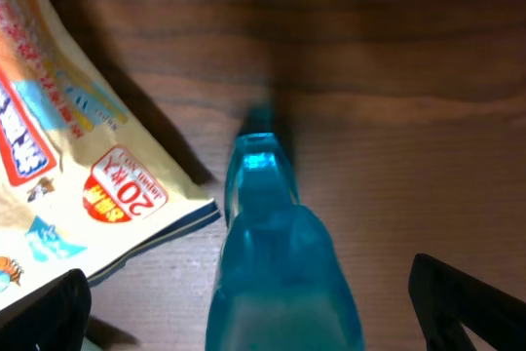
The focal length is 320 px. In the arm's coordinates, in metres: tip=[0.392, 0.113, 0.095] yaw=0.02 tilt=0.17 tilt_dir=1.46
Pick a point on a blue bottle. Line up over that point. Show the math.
Blue bottle: pixel (283, 307)
Where the gripper would land: (237, 187)
Gap right in the picture ≈ 0.008 m
Gap up in the picture ≈ 0.017 m (measured in the arm's xy plane; from this camera angle, the point appears below the landing spot)
Picture right, in the arm's axes = (cos(yaw), sin(yaw)) = (cos(0.02), sin(0.02)) = (1.000, 0.020)
Picture up, in the arm's axes = (-sin(yaw), cos(yaw)) = (-0.020, 1.000)
Move = gap right × picture right + gap up × picture up = 0.008 × (1.000, 0.020) + 0.017 × (-0.020, 1.000) = (0.008, 0.017) m
New position = tip + move = (0.392, 0.113) + (0.008, 0.017) = (0.400, 0.130) m
Distance to move = √(0.008² + 0.017²) = 0.019 m
Lined up before the move (within 0.02 m)? 0.019 < 0.02, so yes
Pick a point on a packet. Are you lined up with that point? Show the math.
Packet: pixel (69, 193)
Where the gripper would land: (237, 187)
Gap right in the picture ≈ -0.075 m
Gap up in the picture ≈ 0.013 m
Picture right, in the arm's axes = (cos(yaw), sin(yaw)) = (cos(0.02), sin(0.02)) = (1.000, 0.020)
Picture up, in the arm's axes = (-sin(yaw), cos(yaw)) = (-0.020, 1.000)
Move = gap right × picture right + gap up × picture up = -0.075 × (1.000, 0.020) + 0.013 × (-0.020, 1.000) = (-0.075, 0.011) m
New position = tip + move = (0.392, 0.113) + (-0.075, 0.011) = (0.317, 0.124) m
Distance to move = √((-0.075)² + 0.011²) = 0.076 m
Lined up (within 0.02 m)? 0.076 ≥ 0.02, so no
